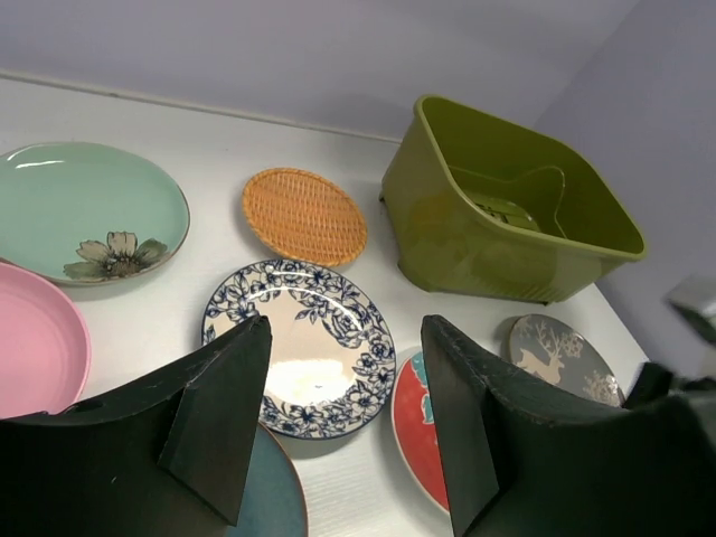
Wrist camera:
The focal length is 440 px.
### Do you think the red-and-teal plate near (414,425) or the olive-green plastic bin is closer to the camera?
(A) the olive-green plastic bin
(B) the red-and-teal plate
(B)

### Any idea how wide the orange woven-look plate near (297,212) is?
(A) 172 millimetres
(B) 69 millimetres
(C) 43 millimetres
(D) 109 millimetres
(A)

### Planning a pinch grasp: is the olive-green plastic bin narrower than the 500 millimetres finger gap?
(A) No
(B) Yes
(B)

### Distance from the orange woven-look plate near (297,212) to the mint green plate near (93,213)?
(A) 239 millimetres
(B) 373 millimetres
(A)

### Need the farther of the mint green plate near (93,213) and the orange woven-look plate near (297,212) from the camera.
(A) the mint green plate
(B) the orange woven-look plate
(B)

